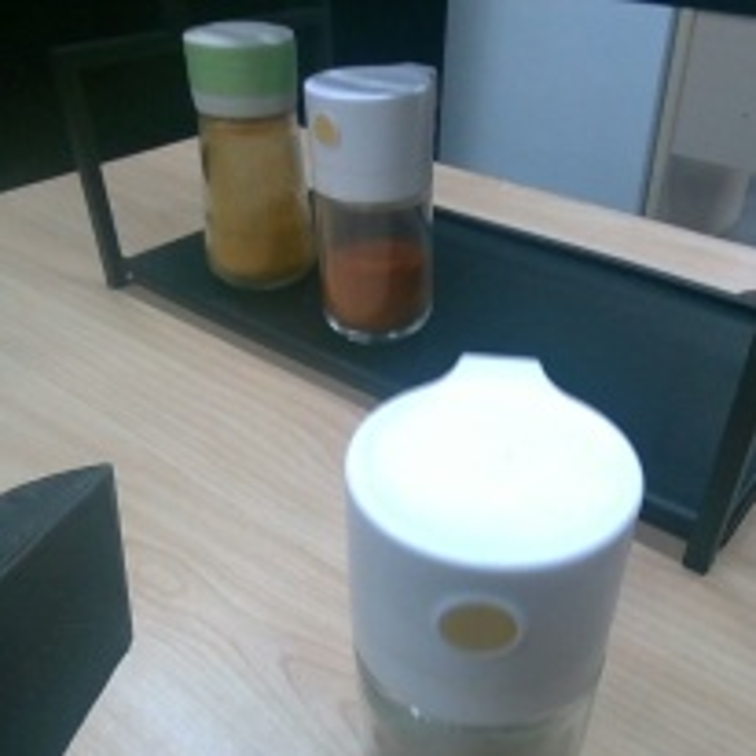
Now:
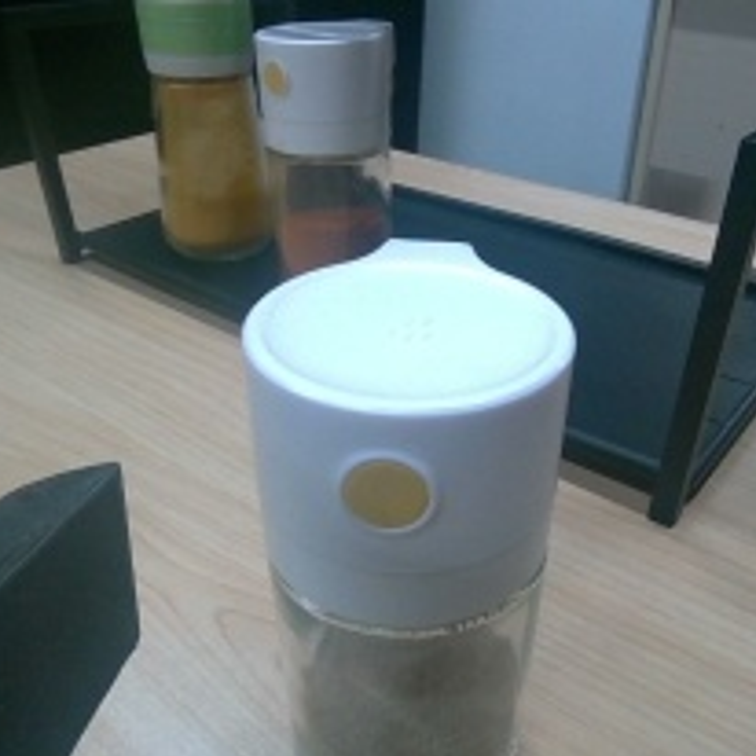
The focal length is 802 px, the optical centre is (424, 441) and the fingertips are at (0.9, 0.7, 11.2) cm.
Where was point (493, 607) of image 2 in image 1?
[561, 708]
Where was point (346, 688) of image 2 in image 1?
out of view
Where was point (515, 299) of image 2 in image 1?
[589, 431]
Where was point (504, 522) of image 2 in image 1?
[576, 646]
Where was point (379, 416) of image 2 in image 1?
[480, 569]
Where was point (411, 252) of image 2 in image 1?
[484, 371]
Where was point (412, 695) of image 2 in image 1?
out of view
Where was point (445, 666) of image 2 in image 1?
[515, 755]
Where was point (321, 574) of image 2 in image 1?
[411, 680]
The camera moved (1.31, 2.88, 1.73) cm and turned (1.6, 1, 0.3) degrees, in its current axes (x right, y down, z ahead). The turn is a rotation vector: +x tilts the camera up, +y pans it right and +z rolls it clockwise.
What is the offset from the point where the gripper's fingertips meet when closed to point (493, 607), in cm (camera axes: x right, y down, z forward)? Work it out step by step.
Same point in image 1: (561, 708)
Lens distortion: small
Corrected for the turn = (561, 708) rotated by (-1.6, -1, -0.3) degrees = (549, 732)
Parallax in y = 732 - 607 = 125 px
Pixels from centre = 732 - 441 = 291 px
Depth = (focal length * move down - pixels from centre * move ahead) / parallax = (802 * 2.88 - 291 * 1.73) / 125 = (2309.76 - 503.43) / 125 = 1806.33 / 125 = 14.5 cm
Right of the camera = (x - centre x) * depth / focal length = (493 - 424) * 14.5 / 802 = 1.2 cm
Down from the camera = (y - centre y) * depth / focal length = (607 - 441) * 14.5 / 802 = 3.0 cm
From the fingertips = (right, down, depth) - fingertips = (1.2, 3.0, 14.5) - (0.9, 0.7, 11.2) = (0.3, 2.3, 3.3) cm
Would the fingertips close on that exact spot? no
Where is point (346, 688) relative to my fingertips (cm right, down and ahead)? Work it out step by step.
Same point in image 1: out of view, so can't triangulate
Depth ~ 15.6 cm
Right of the camera = (x - centre x) * depth / focal length = (346 - 424) * 15.6 / 802 = -1.5 cm
Down from the camera = (y - centre y) * depth / focal length = (688 - 441) * 15.6 / 802 = 4.8 cm
From the fingertips = (right, down, depth) - fingertips = (-1.5, 4.8, 15.6) - (0.9, 0.7, 11.2) = (-2.4, 4.1, 4.4) cm
Would the fingertips close on that exact spot? no
